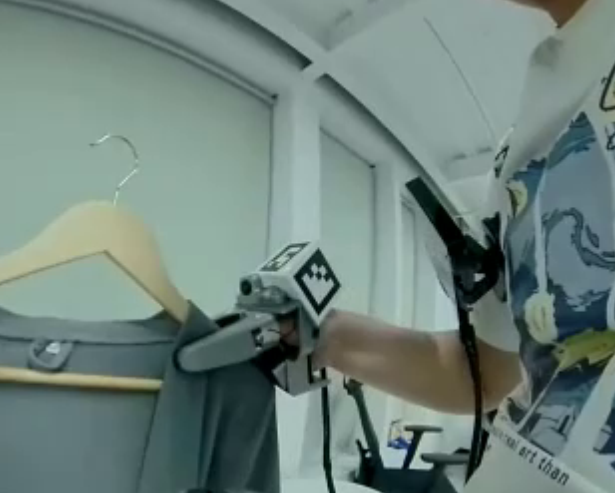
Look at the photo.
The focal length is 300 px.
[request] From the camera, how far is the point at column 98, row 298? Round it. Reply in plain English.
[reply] 0.9 meters.
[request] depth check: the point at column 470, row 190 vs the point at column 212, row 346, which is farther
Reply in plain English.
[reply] Looks like the point at column 470, row 190.
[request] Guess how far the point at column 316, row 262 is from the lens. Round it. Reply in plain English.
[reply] Its depth is about 0.3 meters.
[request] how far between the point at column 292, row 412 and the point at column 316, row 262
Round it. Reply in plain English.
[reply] Estimated: 1.1 meters.
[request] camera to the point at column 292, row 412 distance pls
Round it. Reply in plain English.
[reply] Close to 1.2 meters.
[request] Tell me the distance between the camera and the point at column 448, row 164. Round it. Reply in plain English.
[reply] 3.1 meters from the camera.
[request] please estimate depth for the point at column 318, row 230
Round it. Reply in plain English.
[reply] Its depth is about 1.6 meters.
